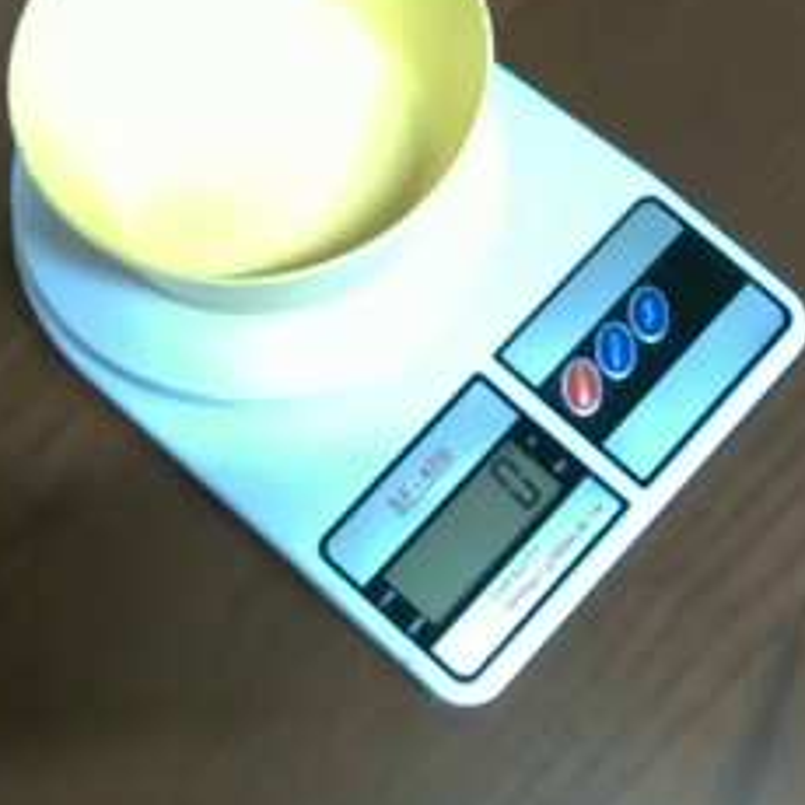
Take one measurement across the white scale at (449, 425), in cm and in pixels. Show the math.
Real span ≈ 15.1 cm
Edges: (209, 486), (548, 103)
Span in the image = √((548 - 209)² + (486 - 103)²) = 511 px
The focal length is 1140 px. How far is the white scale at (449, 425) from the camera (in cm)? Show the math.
Depth = focal length × real span / span in the image = 1140 × 15.1 / 511 = 33.7 cm
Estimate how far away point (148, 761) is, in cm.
31.8
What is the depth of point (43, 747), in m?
0.322
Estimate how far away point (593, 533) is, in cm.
30.8
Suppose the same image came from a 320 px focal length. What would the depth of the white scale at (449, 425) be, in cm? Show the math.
Depth = focal length × real span / span in the image = 320 × 15.1 / 511 = 9.5 cm
